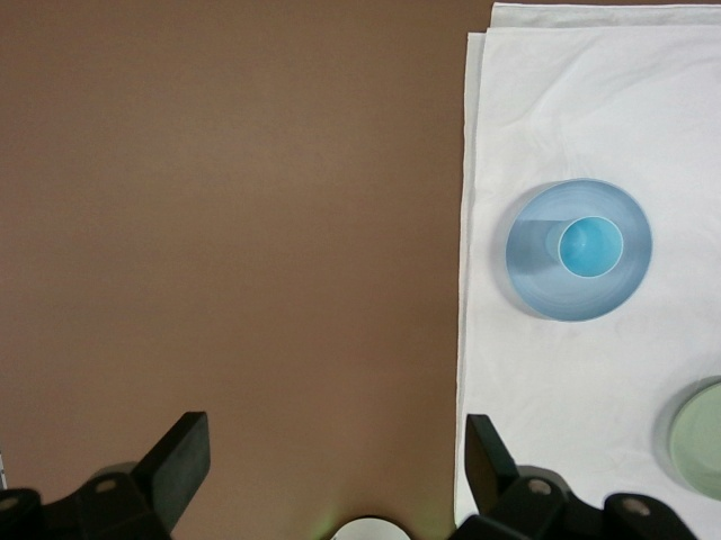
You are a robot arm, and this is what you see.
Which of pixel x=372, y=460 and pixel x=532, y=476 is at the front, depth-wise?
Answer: Pixel x=532, y=476, by the look of it.
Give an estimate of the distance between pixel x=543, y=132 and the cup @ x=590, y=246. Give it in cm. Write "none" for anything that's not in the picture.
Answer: About 16.7 cm.
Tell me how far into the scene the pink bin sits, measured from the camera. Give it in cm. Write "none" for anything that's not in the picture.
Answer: none
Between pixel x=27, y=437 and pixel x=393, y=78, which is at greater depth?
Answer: My answer is pixel x=27, y=437.
